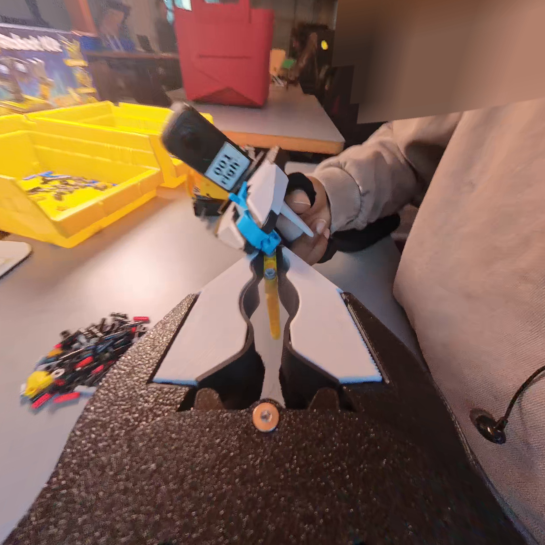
Which of the yellow bins at (79, 168) and point (157, 360) is the camera farther from?
Between the yellow bins at (79, 168) and point (157, 360), the one lying at greater depth is the yellow bins at (79, 168).
What distance separates point (313, 177) from the camera?
The range from the camera to point (313, 177) is 25.5 centimeters.
what depth is point (324, 281) at
From where the picture was taken, point (324, 281) is about 10.3 centimeters away.
What's the camera's distance to point (45, 308)?
The range from the camera to point (45, 308) is 24.6 centimeters.
Is it point (217, 179) or point (19, 265) that's closer to the camera?
Of point (217, 179) and point (19, 265), nearest the camera position is point (217, 179).
Work out how far point (102, 219) is from the camera's viewpoint.
Looking through the camera, point (102, 219) is about 34.6 centimeters away.
How far is point (313, 177) located from the yellow bins at (79, 168)?
Taking depth into account, point (313, 177) and the yellow bins at (79, 168) are 48.8 centimeters apart.
Distance from point (217, 179) to point (157, 360)?
Between point (157, 360) and point (217, 179), the distance is 21.8 centimeters.
